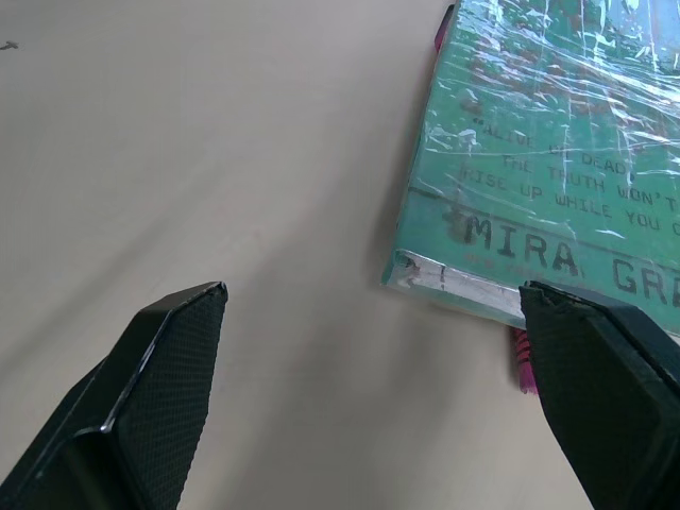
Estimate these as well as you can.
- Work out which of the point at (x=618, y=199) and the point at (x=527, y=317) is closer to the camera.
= point at (x=527, y=317)
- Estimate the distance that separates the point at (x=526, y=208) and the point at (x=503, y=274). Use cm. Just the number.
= 2.9
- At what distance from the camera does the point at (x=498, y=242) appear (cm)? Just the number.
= 13.7
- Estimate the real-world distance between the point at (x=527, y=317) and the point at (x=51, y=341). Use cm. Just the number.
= 15.6
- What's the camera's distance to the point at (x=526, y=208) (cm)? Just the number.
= 14.4
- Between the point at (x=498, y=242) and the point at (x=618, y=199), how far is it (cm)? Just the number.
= 5.4
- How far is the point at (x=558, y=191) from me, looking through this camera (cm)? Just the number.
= 14.9
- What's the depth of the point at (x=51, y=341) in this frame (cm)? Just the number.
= 14.9
